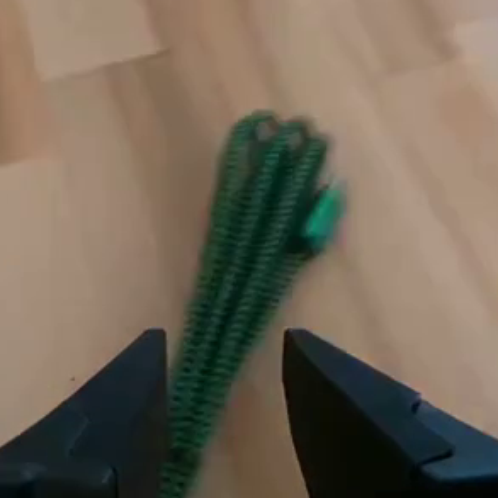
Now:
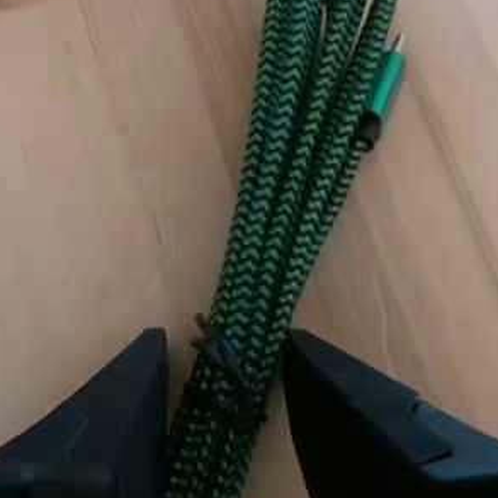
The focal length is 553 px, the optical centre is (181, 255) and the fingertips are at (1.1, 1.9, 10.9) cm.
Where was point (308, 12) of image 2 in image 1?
[256, 162]
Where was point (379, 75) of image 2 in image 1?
[311, 209]
